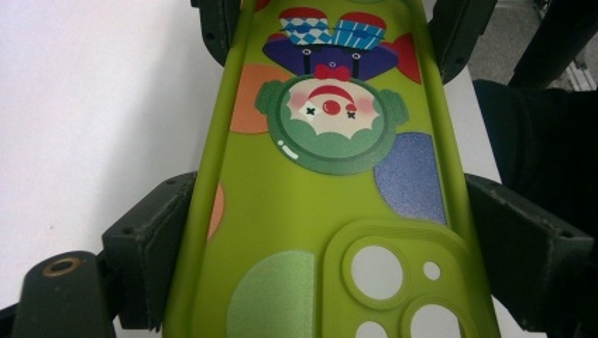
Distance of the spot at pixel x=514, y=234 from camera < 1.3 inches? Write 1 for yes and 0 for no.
0

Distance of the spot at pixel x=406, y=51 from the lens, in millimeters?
~110 millimeters.

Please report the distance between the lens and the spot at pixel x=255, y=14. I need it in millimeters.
~128 millimeters.

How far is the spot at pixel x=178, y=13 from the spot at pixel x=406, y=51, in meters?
~0.205 meters.

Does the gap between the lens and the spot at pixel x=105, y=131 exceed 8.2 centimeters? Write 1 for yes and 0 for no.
1

